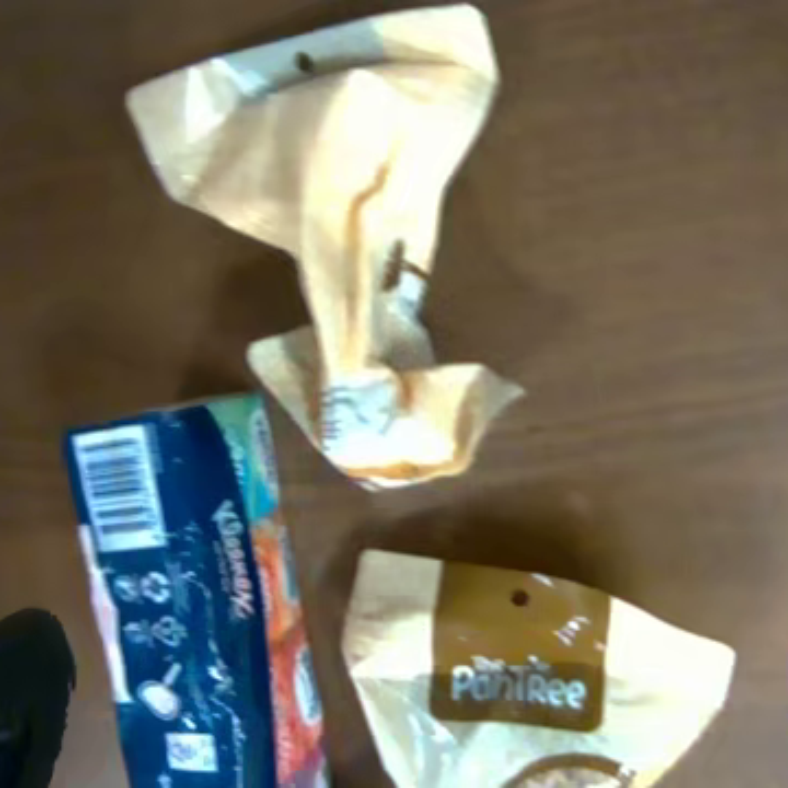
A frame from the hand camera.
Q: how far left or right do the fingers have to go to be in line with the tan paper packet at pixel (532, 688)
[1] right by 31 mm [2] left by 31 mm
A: 1
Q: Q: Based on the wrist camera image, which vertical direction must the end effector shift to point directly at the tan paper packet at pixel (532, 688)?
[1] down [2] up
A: 1
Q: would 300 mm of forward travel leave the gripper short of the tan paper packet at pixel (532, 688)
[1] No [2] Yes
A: 1
